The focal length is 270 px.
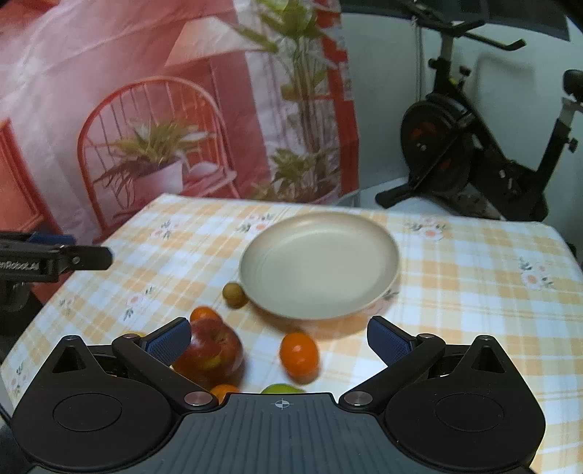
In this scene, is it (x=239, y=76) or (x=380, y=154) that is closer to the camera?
(x=239, y=76)

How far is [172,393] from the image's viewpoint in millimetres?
58

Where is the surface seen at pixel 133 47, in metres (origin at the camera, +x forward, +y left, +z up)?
(0.445, 0.351, 0.502)

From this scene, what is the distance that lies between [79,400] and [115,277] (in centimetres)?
43.7

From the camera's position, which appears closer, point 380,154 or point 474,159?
point 474,159

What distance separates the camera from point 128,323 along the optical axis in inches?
12.75

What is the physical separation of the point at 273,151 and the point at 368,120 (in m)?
0.72

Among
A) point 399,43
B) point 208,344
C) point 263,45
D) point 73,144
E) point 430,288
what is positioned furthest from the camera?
point 399,43

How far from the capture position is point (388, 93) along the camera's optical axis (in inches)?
45.75

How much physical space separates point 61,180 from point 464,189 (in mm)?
1563

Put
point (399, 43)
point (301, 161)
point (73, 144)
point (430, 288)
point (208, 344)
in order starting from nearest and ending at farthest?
1. point (208, 344)
2. point (430, 288)
3. point (73, 144)
4. point (301, 161)
5. point (399, 43)

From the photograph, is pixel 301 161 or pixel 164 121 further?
pixel 301 161

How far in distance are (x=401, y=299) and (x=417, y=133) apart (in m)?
1.18

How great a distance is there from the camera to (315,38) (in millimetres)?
661

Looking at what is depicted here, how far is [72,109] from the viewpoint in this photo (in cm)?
44.2

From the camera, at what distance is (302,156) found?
86.3 cm

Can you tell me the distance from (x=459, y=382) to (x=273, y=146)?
0.83 metres

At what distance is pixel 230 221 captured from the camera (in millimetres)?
480

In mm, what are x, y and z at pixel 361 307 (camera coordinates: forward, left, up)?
(250, -80, -50)

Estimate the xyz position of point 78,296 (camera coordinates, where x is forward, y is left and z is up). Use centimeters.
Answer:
(39.0, 35.9, -7.5)

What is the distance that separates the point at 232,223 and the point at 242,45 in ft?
1.75

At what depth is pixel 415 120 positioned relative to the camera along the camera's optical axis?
3.539 ft

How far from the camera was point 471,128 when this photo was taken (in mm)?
814
